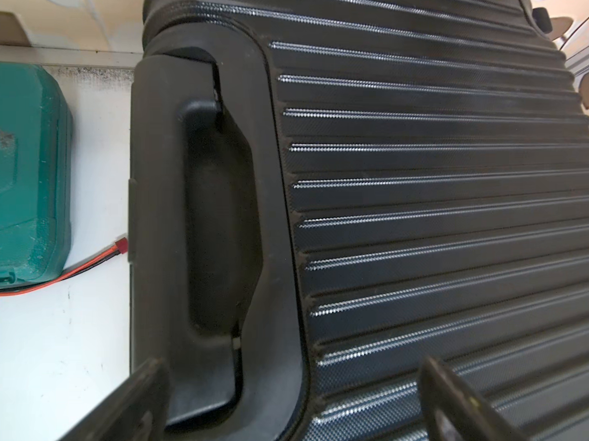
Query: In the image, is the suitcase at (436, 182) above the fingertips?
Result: Yes.
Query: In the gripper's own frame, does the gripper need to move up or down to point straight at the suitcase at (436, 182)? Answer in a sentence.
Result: For pointing at the suitcase at (436, 182), the required vertical shift in the gripper's own frame is up.
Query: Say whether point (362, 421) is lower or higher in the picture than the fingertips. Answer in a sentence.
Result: Point (362, 421) is lower in the picture.
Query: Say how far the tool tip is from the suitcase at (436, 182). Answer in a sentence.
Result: The distance from the fingertips to the suitcase at (436, 182) is 13.8 cm.
